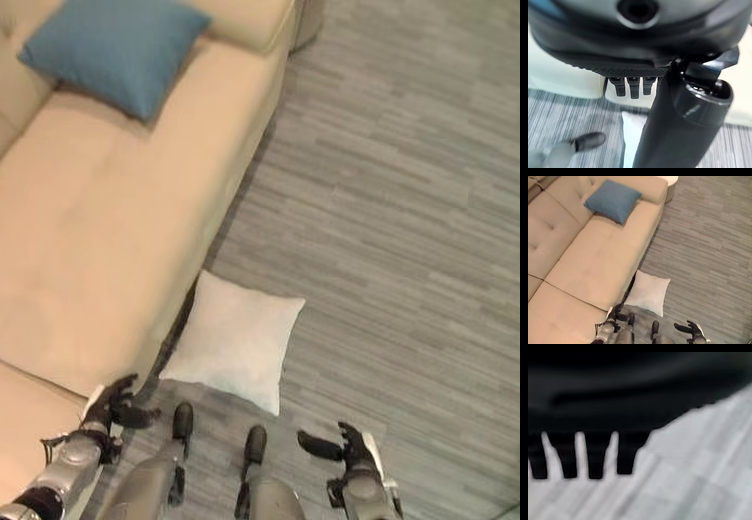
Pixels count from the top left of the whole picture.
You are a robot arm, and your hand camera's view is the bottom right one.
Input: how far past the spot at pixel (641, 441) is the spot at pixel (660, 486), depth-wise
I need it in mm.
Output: 501 mm
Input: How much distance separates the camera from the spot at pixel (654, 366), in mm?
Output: 61 mm
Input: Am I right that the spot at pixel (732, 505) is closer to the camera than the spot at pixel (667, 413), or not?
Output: nope
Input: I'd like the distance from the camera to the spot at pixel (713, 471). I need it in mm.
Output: 641 mm
